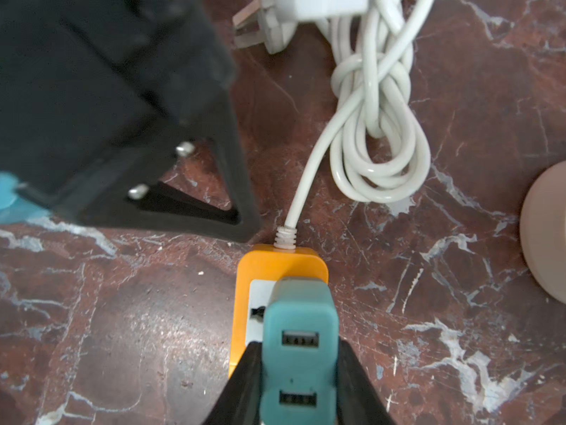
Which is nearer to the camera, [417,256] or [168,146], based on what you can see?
[168,146]

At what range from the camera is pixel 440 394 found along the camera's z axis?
15.6cm

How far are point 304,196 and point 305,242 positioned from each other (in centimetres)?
3.3

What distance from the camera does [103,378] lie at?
158 millimetres

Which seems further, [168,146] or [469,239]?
[469,239]

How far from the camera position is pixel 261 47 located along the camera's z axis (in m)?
0.170

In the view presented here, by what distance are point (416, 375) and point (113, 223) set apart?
0.636 ft

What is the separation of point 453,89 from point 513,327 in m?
0.164

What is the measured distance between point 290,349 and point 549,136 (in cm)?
23.5

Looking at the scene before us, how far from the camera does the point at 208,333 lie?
0.159 metres

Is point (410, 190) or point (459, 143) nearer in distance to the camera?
point (410, 190)

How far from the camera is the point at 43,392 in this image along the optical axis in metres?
0.157

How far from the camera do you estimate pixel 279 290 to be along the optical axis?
0.313ft

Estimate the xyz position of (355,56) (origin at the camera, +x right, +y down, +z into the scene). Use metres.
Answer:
(0.043, -0.085, 0.137)

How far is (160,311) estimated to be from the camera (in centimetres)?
16.0

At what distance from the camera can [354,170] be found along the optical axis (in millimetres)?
136

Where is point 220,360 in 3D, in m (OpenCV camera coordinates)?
(-0.041, 0.090, 0.158)
